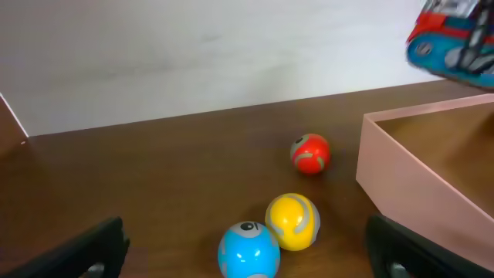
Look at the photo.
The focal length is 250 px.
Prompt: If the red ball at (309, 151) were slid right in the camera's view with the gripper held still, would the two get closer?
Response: no

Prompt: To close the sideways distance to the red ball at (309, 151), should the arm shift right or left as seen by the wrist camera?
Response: right

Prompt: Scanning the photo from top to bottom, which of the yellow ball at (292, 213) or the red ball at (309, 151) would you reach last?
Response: the yellow ball

